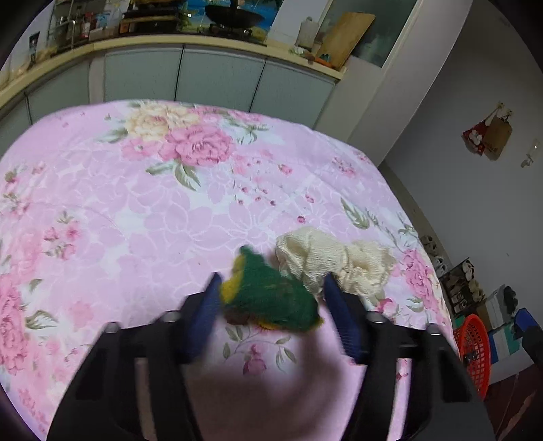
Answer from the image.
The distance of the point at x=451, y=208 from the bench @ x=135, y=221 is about 218.3 centimetres.
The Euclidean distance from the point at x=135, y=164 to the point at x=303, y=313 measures 18.9 centimetres.
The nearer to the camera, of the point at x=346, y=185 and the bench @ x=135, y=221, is the bench @ x=135, y=221.
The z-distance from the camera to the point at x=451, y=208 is 140.2 centimetres.
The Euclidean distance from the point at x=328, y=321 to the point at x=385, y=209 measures 19.3 centimetres.
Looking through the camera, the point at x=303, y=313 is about 11.0 centimetres away.
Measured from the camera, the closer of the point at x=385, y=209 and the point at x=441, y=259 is the point at x=385, y=209.
